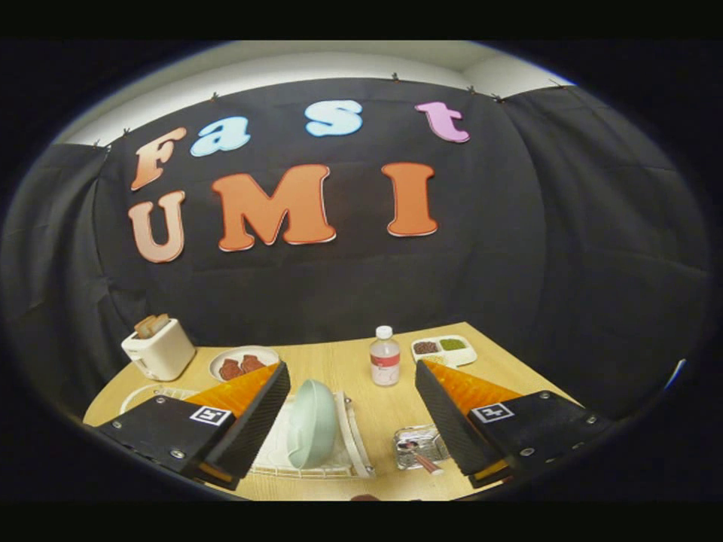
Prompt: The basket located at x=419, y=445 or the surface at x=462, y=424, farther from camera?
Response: The basket located at x=419, y=445

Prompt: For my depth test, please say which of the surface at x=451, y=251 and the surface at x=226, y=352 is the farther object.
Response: The surface at x=451, y=251

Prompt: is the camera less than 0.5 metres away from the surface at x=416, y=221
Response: No

